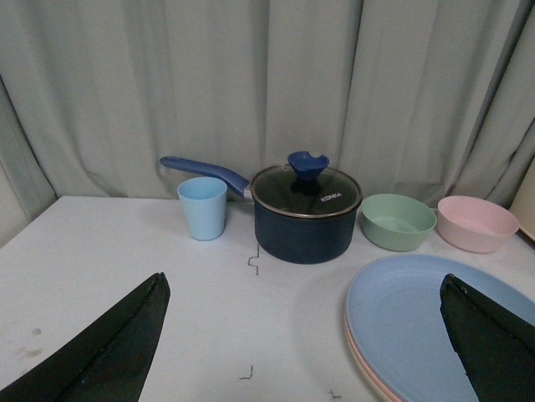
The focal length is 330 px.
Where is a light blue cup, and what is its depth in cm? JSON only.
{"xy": [206, 207], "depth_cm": 49.8}
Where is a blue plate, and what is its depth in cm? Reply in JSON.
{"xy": [393, 301], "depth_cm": 42.2}
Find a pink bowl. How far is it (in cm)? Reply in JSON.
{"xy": [489, 221], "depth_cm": 57.7}
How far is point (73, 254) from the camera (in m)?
0.51
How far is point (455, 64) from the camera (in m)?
0.49
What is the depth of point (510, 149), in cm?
55.2
